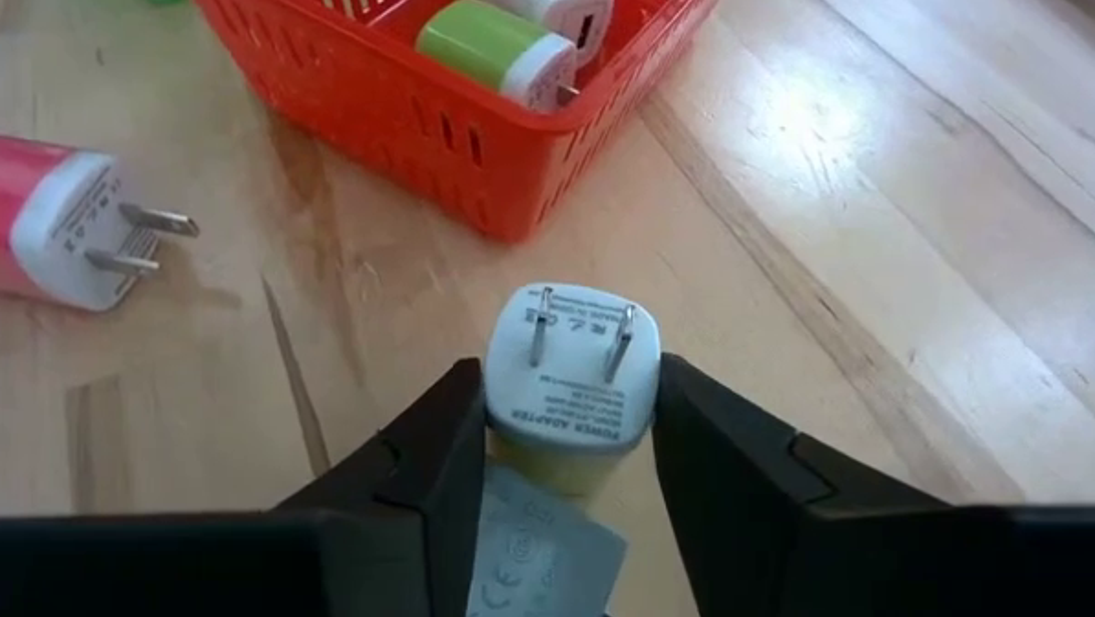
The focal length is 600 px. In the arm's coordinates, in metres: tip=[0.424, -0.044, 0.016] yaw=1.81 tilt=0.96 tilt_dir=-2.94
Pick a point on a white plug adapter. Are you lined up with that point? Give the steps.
White plug adapter: at (571, 368)
Going straight down, the gripper lands at: (584, 394)
Error right in the image ≈ -0.004 m
Error up in the image ≈ 0.000 m
Image right, in the arm's axes = (cos(yaw), sin(yaw)) = (cos(1.81), sin(1.81)) = (-0.237, 0.972)
Image up, in the arm's axes = (-sin(yaw), cos(yaw)) = (-0.972, -0.237)
Move = error right * image right + error up * image up = -0.004 * (-0.237, 0.972) + 0.000 * (-0.972, -0.237) = (0.001, -0.004) m
New position = tip + move = (0.424, -0.044) + (0.001, -0.004) = (0.425, -0.048) m
Distance to move = sqrt(0.001^2 + (-0.004)^2) = 0.004 m
Lined up (within 0.02 m)? 0.004 < 0.02, so yes
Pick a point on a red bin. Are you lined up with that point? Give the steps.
Red bin: at (435, 74)
Going straight down, the gripper lands at: (584, 394)
Error right in the image ≈ -0.029 m
Error up in the image ≈ 0.050 m
Image right, in the arm's axes = (cos(yaw), sin(yaw)) = (cos(1.81), sin(1.81)) = (-0.237, 0.972)
Image up, in the arm's axes = (-sin(yaw), cos(yaw)) = (-0.972, -0.237)
Move = error right * image right + error up * image up = -0.029 * (-0.237, 0.972) + 0.050 * (-0.972, -0.237) = (-0.042, -0.040) m
New position = tip + move = (0.424, -0.044) + (-0.042, -0.040) = (0.382, -0.084) m
Distance to move = sqrt((-0.042)^2 + (-0.040)^2) = 0.058 m
Lined up (within 0.02 m)? 0.058 >= 0.02, so no
